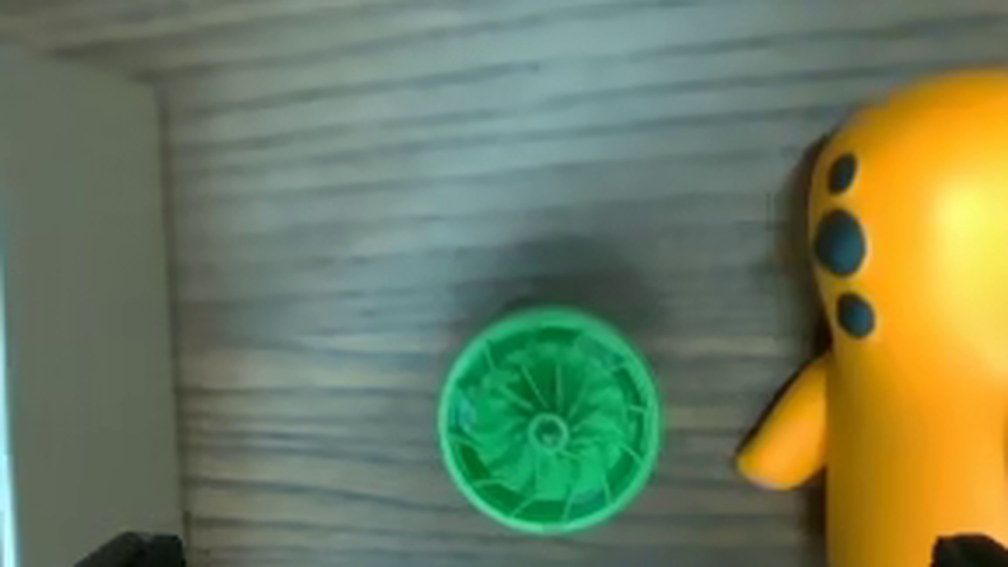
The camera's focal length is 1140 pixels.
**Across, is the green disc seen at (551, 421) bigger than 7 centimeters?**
Nope

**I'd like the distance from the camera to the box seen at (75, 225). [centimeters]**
22.6 centimeters

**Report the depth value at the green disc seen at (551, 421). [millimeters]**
256 millimeters

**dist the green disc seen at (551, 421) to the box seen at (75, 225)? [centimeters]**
11.0 centimeters

